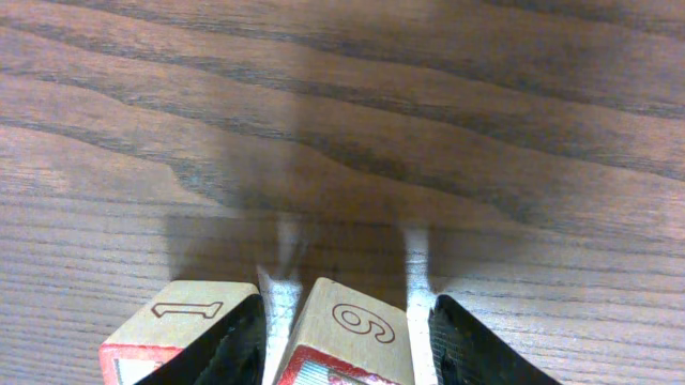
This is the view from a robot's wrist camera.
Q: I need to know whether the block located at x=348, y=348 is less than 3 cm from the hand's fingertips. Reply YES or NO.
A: YES.
